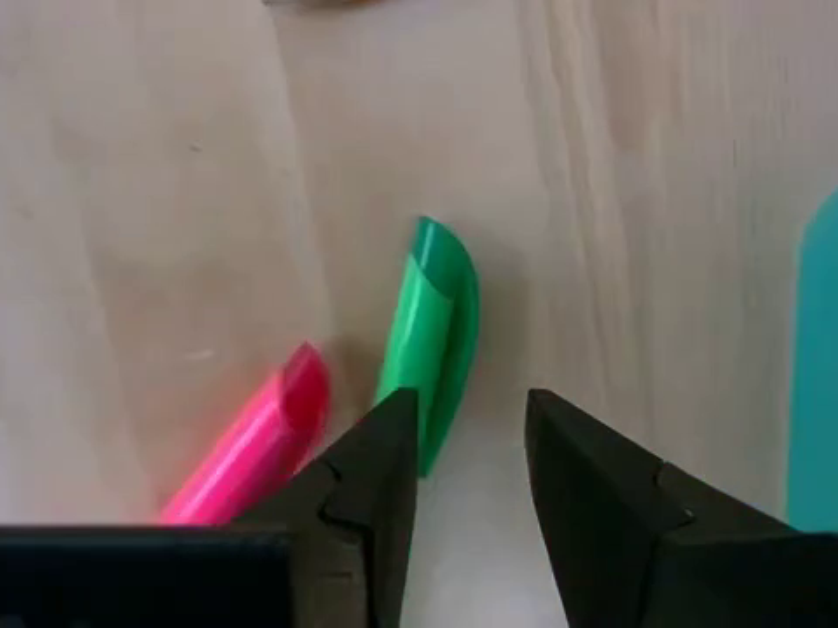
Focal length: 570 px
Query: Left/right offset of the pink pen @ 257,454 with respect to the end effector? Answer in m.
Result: 0.044 m to the left.
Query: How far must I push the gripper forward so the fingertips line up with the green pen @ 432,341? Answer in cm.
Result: 0.6 cm.
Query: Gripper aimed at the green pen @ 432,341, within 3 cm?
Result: Yep.
